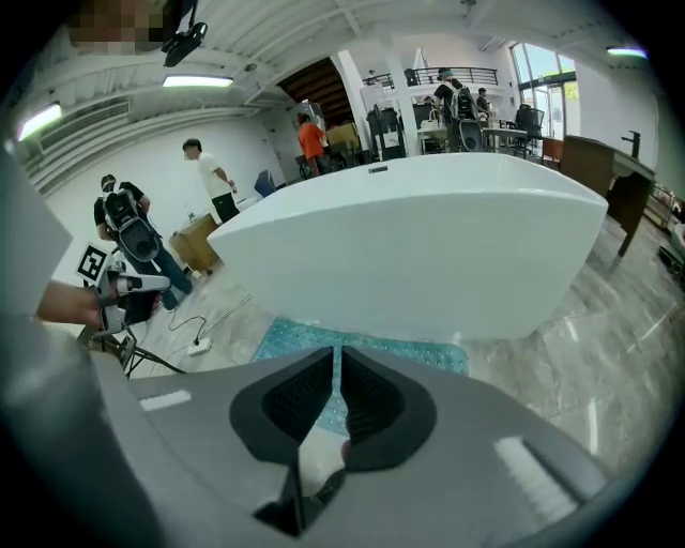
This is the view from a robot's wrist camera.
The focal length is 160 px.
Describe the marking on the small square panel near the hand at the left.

It has a blocky black-and-white pattern, like a printed fiducial marker.

Which of pixel (382, 321) and pixel (256, 305) is the camera farther from?

pixel (256, 305)

Pick the nearer of the mat located at (364, 341) and the tub located at (428, 247).

the tub

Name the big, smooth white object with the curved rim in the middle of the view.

A white bathtub

If you stretched a string from the tub located at (428, 247) straight to pixel (382, 321), how long would it be?

roughly 13.7 inches

I'm trying to figure out if pixel (407, 233) or pixel (223, 351) is closer to the camera. Which?

pixel (407, 233)

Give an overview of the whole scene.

A gripper is held in a bright, white-walled indoor space with a marble-look floor and a large white fixture in front of it. Several people stand or work in the background, some wearing backpacks, among desks and boxes. An upper level with a railing can be seen at the back.

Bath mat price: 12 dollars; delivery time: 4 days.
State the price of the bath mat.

The bath mat costs 12 dollars.

